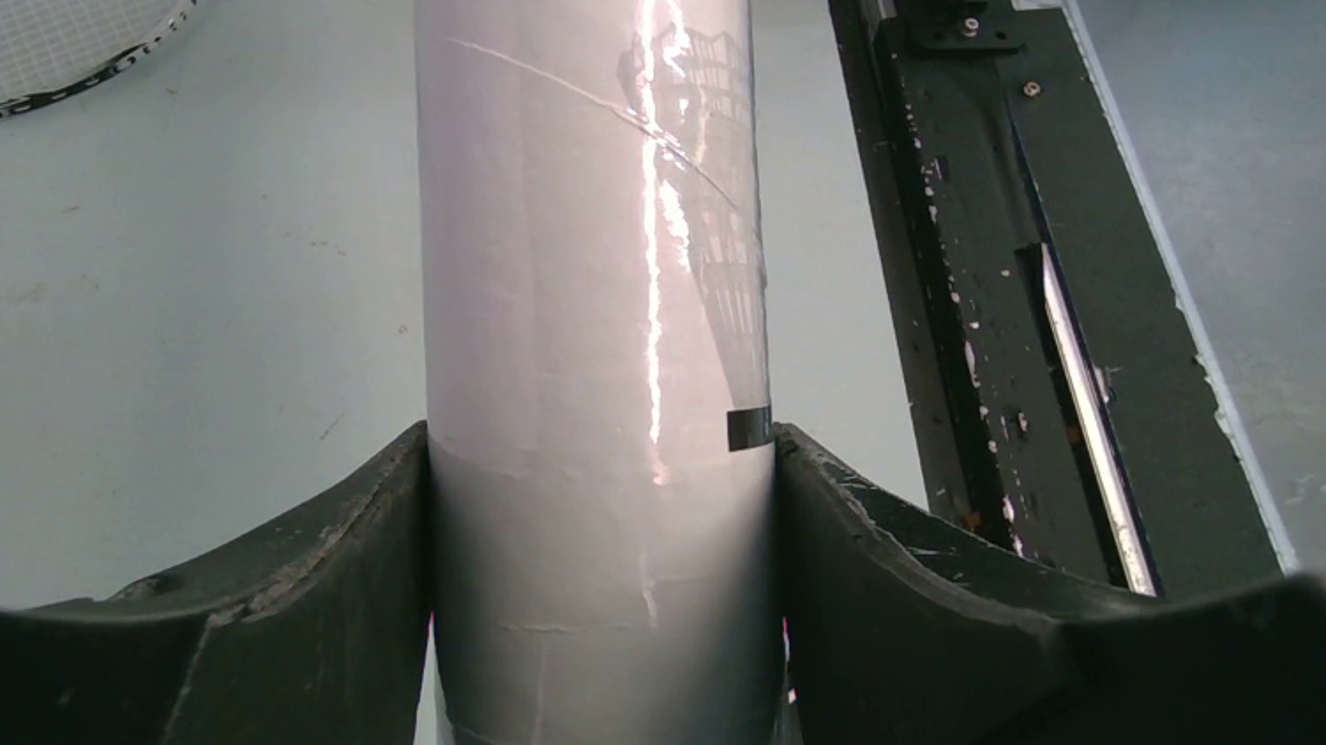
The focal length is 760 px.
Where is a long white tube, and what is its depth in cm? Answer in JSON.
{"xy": [585, 127], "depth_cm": 10.8}
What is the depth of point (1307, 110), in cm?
45.2
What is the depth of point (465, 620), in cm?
11.4
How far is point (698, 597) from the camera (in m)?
0.11
